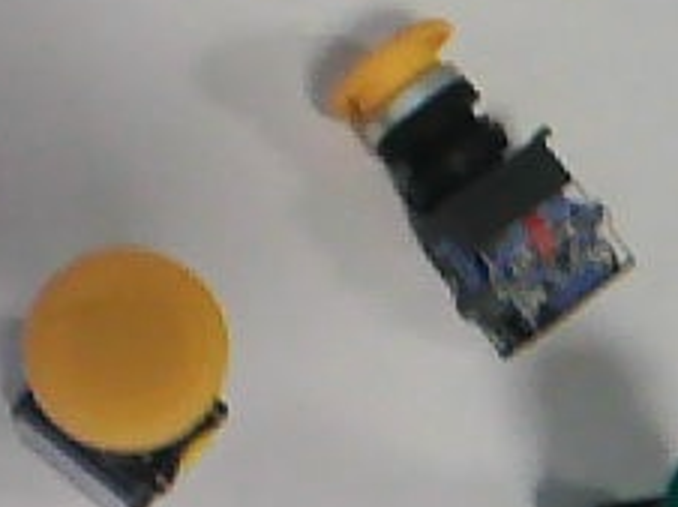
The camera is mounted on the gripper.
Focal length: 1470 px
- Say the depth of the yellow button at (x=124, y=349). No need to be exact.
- Roughly 28 centimeters
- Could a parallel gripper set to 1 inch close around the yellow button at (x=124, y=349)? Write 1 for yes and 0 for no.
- 0
